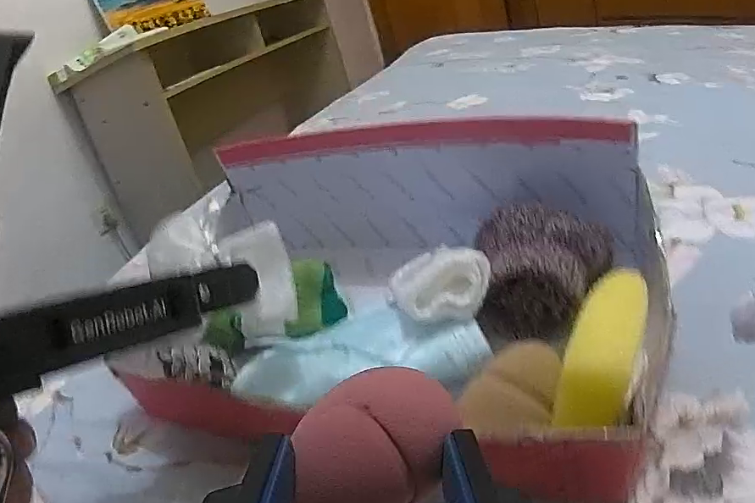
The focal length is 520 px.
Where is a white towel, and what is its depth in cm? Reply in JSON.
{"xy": [443, 283], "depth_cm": 23.5}
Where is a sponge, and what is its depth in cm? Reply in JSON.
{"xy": [603, 356], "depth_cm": 16.1}
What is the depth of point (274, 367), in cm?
26.2
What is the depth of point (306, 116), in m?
2.297
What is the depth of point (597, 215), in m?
0.275
